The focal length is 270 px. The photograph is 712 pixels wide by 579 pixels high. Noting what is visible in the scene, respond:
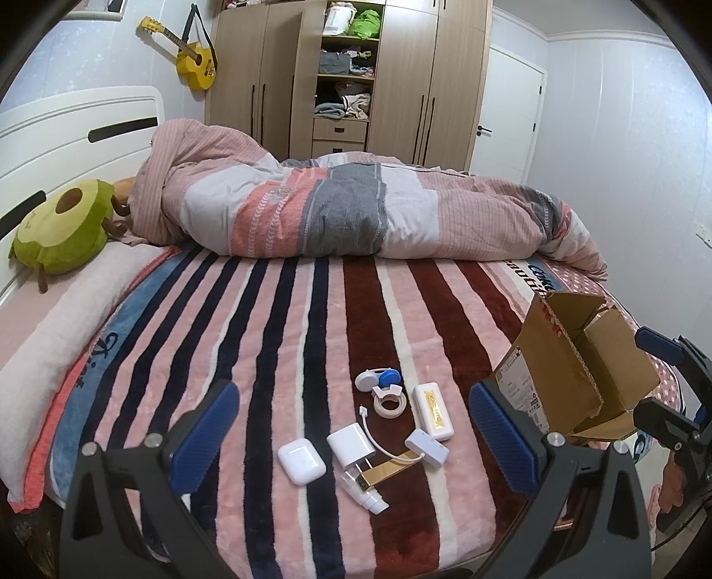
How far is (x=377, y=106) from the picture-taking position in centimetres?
164.3

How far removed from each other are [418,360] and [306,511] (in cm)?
26.6

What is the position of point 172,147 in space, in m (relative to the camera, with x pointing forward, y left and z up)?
(0.540, 0.505, 0.426)

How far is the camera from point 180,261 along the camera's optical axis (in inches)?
22.68

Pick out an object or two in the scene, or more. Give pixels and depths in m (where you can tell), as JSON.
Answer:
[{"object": "tape roll", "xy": [390, 402], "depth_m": 0.347}, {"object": "green avocado pillow", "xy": [62, 232]}, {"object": "white earbud case", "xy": [301, 454], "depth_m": 0.267}, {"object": "open cardboard box", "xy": [574, 379], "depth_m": 0.188}, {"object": "rolled duvet", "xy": [356, 209], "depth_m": 0.583}, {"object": "white adapter", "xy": [427, 446], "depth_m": 0.279}]

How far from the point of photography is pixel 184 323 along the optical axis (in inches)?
16.56

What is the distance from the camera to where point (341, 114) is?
66.93 inches

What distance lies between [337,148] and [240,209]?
1661 mm

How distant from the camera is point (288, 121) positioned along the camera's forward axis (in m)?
1.689

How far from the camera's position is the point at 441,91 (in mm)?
1542

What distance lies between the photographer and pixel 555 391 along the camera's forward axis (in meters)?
0.217

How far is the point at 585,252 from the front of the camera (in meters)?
0.700

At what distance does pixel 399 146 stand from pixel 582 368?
6.864ft

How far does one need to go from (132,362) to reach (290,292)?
329 millimetres

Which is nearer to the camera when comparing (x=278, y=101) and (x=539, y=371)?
(x=539, y=371)

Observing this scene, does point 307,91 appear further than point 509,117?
No

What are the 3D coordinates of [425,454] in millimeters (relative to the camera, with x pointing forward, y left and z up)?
(273, -81, -177)

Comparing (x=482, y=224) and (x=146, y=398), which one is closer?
(x=146, y=398)
